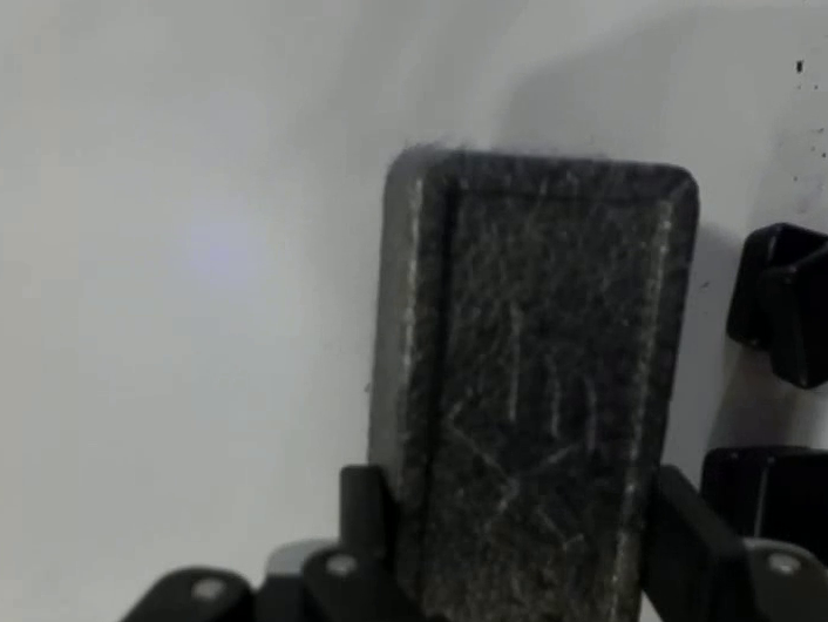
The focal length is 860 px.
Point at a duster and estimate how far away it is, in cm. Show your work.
Position in the image: (548, 350)
Endpoints: (370, 416), (664, 438)
Span in the image = sqrt((664 - 370)^2 + (438 - 416)^2) = 295 px
Real span: about 5.5 cm
Distance from the camera = focal length * real span / span in the image = 860 * 5.5 / 295 = 16.0 cm
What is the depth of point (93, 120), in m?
0.169
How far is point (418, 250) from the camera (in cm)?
14.9
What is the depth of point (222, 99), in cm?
17.7
